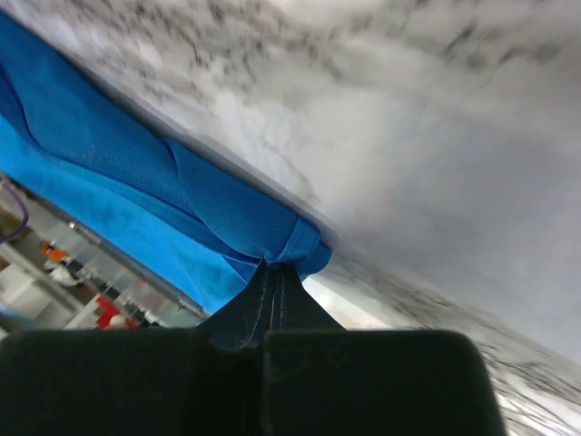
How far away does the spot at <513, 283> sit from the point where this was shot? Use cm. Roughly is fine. ~9 centimeters.
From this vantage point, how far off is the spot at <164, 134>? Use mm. ~134 millimeters.
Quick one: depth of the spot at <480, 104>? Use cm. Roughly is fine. ~6 centimeters.
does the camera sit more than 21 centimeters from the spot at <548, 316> No.
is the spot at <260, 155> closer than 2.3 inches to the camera No.
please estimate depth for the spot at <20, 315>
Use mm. ~1953 millimeters.
